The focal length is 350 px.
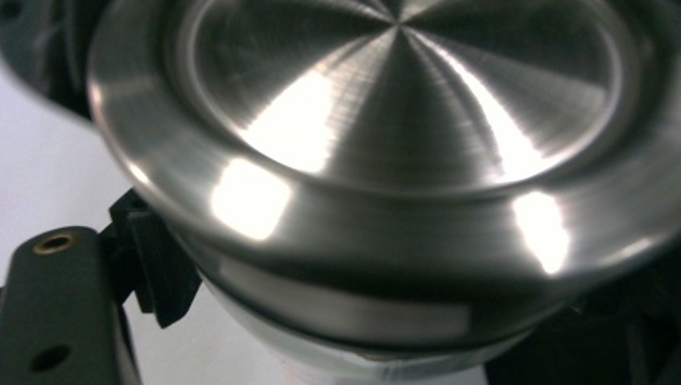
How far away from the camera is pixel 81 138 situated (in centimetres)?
29.5

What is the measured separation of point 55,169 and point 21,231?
0.184ft

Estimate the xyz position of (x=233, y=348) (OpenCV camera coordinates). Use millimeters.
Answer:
(-63, 91, 203)

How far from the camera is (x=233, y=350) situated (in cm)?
20.3

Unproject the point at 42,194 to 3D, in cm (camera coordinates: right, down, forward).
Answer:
(-22.3, 0.2, 25.9)

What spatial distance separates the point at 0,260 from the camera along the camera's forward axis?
8.97 inches

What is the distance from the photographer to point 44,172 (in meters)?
0.270

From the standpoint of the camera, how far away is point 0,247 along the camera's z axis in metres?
0.232

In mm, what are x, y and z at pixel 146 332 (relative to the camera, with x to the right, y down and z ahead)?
(-117, 85, 209)

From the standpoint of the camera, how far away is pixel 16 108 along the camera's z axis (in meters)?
0.313

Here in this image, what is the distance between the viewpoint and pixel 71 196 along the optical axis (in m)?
0.261

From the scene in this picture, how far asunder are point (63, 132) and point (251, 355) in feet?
0.846

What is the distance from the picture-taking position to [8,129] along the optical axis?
0.296 m

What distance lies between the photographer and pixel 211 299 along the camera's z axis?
220 mm

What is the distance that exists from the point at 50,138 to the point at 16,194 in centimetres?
6.0
